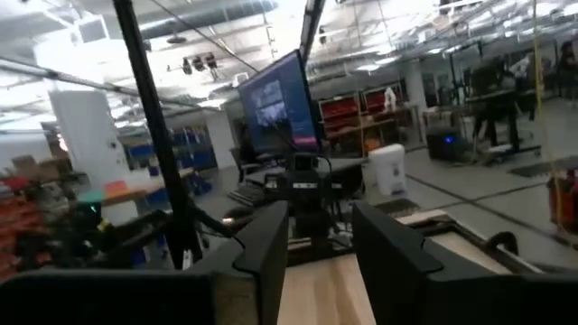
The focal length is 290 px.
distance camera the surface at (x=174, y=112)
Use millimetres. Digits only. 4555
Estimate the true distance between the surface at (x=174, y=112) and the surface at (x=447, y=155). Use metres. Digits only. 4.228
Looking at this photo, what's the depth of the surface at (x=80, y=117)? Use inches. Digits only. 135.7
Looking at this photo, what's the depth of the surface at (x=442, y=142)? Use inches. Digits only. 174.0
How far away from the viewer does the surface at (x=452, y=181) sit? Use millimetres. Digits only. 3487
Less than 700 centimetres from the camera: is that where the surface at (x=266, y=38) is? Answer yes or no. yes
